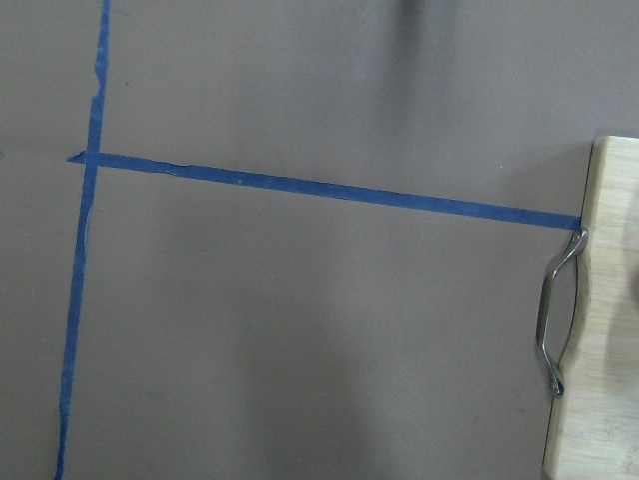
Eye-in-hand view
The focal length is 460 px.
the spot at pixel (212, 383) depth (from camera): 34.8cm
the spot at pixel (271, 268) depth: 33.9cm
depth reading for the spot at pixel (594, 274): 30.9cm
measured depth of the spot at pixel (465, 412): 33.5cm
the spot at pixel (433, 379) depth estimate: 33.5cm
